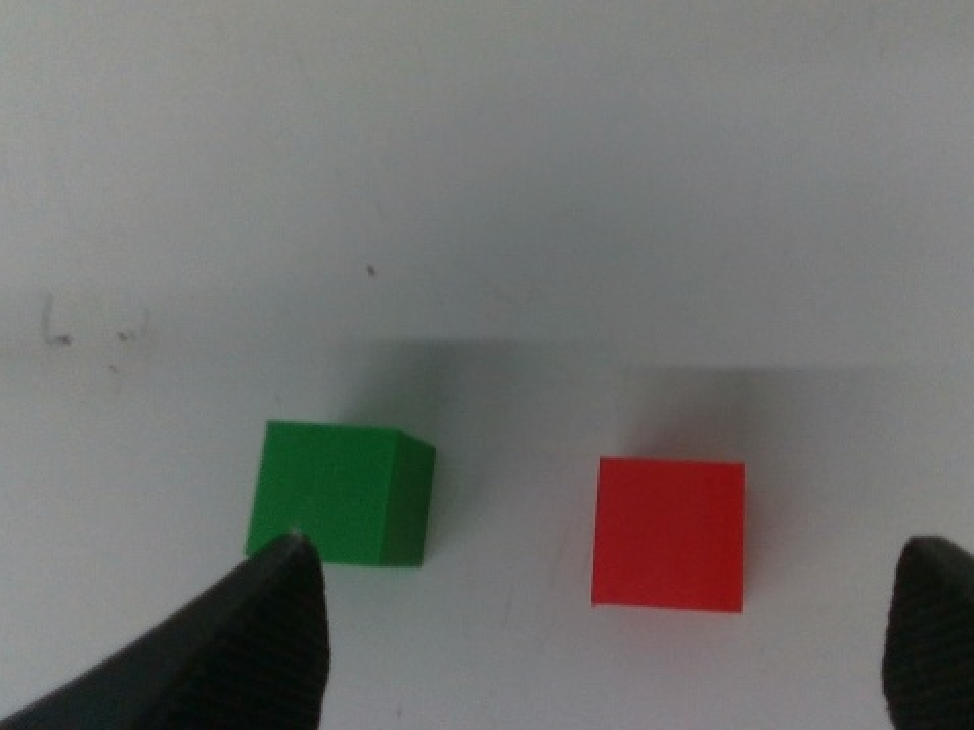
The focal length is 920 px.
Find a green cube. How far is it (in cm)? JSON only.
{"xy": [342, 487], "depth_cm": 31.1}
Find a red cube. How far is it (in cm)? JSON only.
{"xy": [670, 508], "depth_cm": 29.6}
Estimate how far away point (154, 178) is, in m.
0.43
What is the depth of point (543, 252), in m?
0.39
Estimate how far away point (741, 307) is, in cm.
37.2
